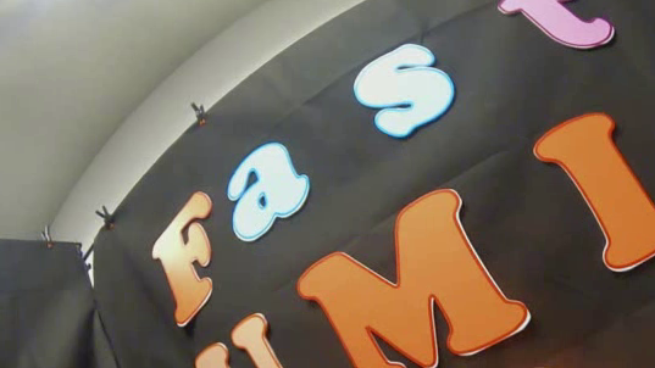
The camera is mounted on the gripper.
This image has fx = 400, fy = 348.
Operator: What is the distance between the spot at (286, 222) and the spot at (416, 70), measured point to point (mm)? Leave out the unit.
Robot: 512
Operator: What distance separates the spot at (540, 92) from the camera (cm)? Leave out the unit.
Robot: 72.6
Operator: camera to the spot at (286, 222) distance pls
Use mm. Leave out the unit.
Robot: 945
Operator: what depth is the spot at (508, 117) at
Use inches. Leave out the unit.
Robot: 28.9
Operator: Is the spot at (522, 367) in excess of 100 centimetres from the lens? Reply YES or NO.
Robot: NO
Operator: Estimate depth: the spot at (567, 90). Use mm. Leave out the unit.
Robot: 698
